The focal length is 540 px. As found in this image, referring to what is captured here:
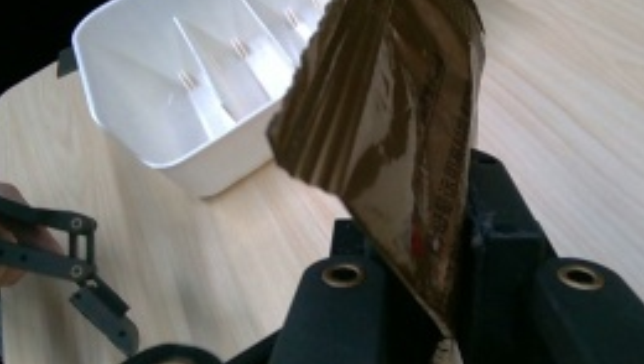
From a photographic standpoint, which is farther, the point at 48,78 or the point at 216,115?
the point at 48,78

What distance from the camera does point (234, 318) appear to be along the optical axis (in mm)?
316

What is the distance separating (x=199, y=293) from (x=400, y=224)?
0.284 metres

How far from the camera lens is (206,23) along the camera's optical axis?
426 millimetres

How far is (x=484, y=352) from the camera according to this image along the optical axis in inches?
3.07

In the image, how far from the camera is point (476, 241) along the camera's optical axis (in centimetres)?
7.5

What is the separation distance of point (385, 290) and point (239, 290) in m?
0.265

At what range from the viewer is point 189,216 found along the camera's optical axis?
37.5 centimetres

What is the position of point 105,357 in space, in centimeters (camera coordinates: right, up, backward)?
(-12.5, -10.2, -33.5)

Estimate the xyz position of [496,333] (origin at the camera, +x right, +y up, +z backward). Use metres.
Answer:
(0.025, -0.022, -0.077)

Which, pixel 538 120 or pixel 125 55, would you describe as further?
pixel 125 55

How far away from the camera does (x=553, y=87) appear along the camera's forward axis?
1.056ft

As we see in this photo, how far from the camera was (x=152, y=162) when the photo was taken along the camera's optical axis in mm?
345

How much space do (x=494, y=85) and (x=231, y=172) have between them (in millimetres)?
180

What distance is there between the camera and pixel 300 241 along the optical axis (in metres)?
0.328

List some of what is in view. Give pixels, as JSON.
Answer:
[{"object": "pouch", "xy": [397, 127]}]

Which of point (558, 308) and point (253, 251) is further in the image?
point (253, 251)

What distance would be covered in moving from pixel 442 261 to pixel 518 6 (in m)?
0.352
